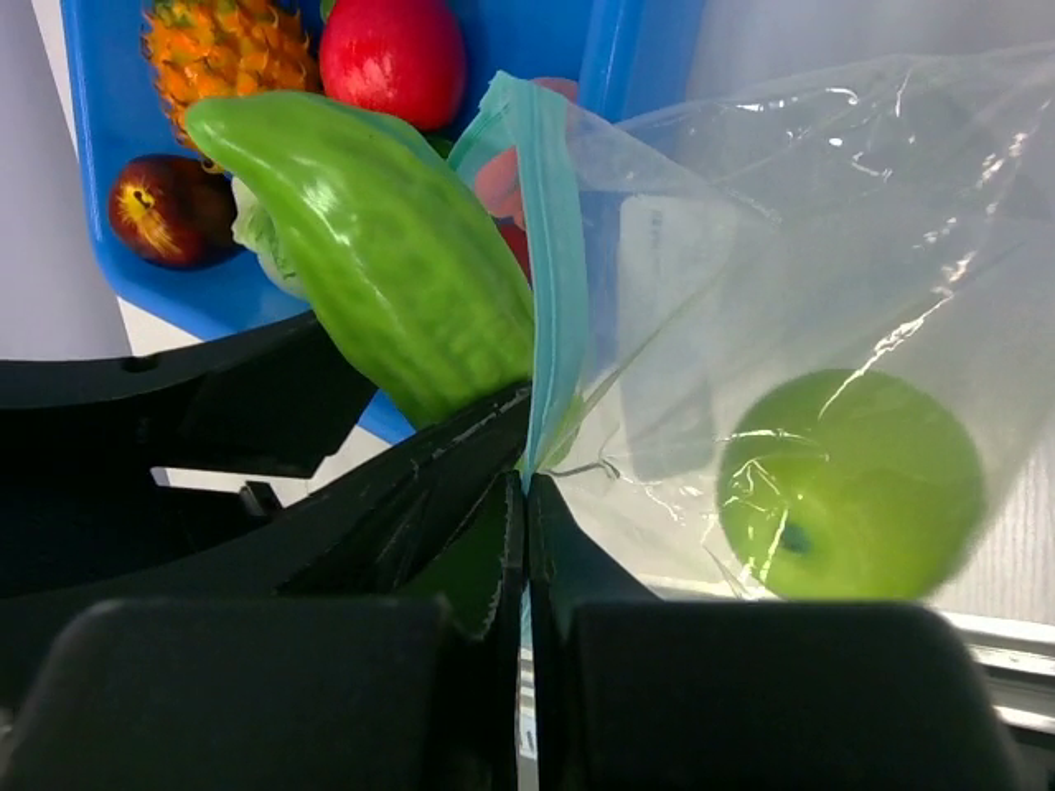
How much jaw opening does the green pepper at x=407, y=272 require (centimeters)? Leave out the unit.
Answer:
4.2
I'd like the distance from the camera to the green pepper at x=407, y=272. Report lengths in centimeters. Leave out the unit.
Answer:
13.7
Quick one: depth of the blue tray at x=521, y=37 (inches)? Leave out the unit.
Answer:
13.8
